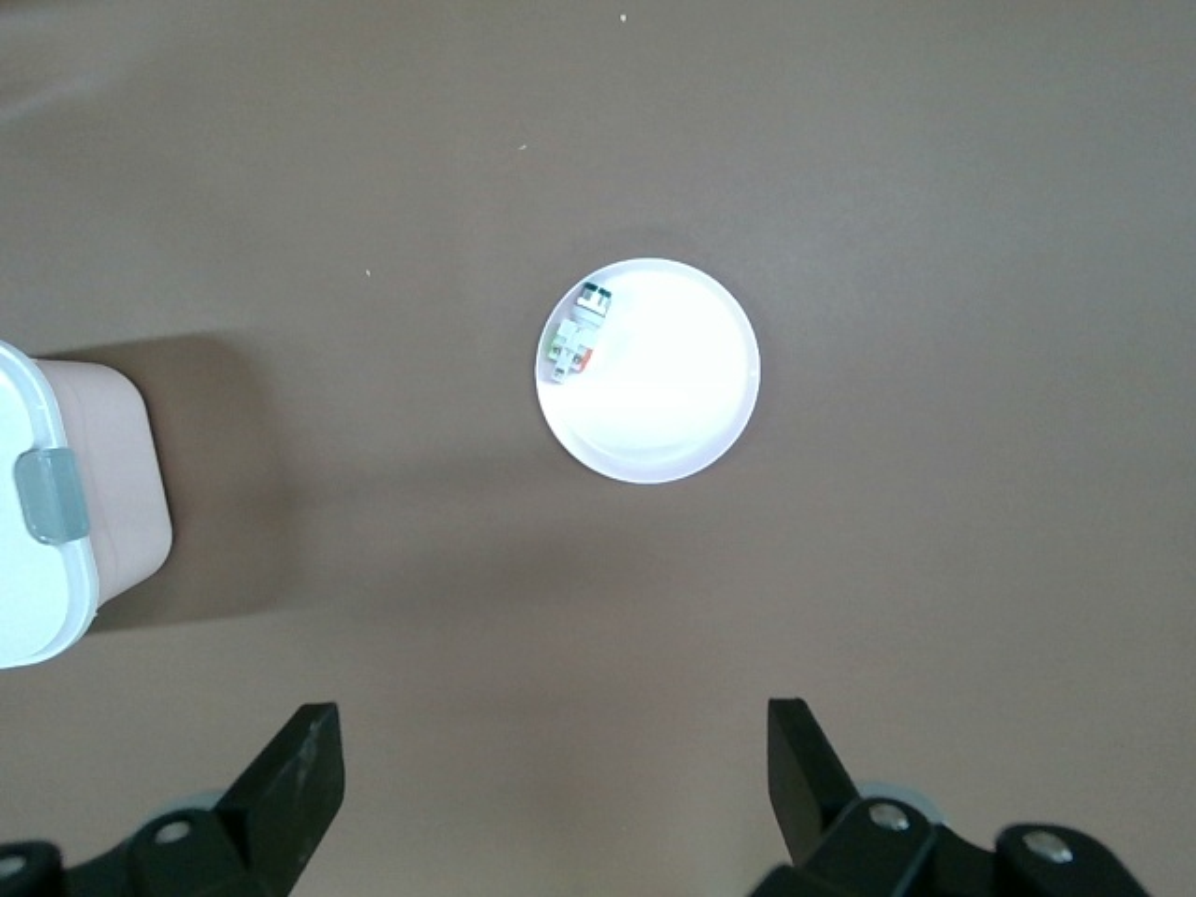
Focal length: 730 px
How much is the width of the plate (millimeters)?
185
what depth is the box at
Use millimeters.
492
what is distance of the plate to the camera
Use millimeters.
612
